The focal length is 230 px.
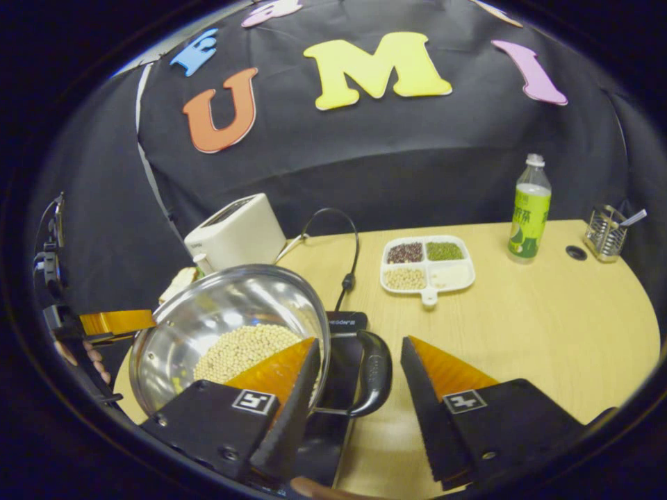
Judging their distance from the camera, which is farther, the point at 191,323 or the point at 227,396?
the point at 191,323

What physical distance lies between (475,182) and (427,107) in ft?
0.87

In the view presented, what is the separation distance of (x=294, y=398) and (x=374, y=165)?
0.59m

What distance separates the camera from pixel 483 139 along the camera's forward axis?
0.41m

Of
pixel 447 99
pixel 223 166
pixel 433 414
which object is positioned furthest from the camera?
pixel 223 166

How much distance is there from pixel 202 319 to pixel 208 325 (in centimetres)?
1.2

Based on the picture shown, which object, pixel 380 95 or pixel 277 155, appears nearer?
pixel 380 95

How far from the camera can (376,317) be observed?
12.12 inches

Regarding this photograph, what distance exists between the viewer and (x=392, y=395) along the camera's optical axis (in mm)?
193

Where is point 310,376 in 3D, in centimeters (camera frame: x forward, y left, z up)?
(10.5, 1.5, -7.8)

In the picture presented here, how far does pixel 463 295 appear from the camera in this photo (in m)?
0.29

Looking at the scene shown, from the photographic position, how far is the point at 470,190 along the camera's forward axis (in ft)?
1.67

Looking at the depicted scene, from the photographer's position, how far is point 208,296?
260 millimetres

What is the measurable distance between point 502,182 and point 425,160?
235mm

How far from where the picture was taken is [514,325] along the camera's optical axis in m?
0.21

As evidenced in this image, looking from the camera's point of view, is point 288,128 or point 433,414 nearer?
point 433,414

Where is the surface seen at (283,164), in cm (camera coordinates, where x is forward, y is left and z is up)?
(60.0, 15.3, 28.4)

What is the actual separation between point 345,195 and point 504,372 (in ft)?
1.95

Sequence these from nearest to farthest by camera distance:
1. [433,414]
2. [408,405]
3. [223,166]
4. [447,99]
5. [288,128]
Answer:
[433,414]
[408,405]
[447,99]
[288,128]
[223,166]

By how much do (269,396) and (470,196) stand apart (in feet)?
2.13

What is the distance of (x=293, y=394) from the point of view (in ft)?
0.26

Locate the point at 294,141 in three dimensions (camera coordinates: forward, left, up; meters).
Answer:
(0.554, 0.116, 0.345)

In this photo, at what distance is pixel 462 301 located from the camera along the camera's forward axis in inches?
11.03
